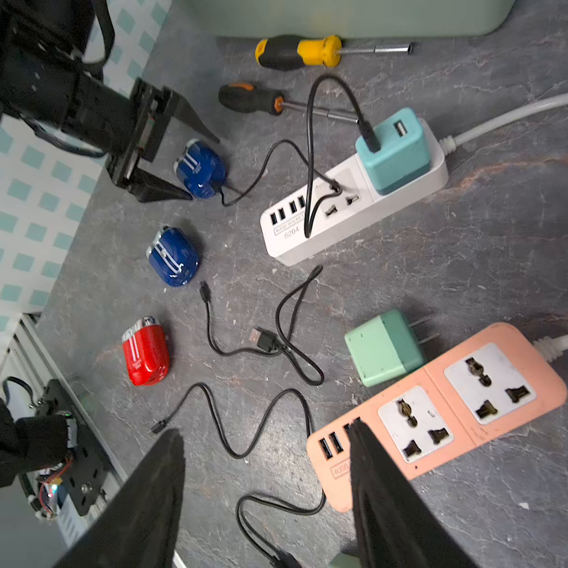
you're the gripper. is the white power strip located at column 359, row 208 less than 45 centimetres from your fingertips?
Yes.
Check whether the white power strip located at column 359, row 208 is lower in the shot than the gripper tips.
No.
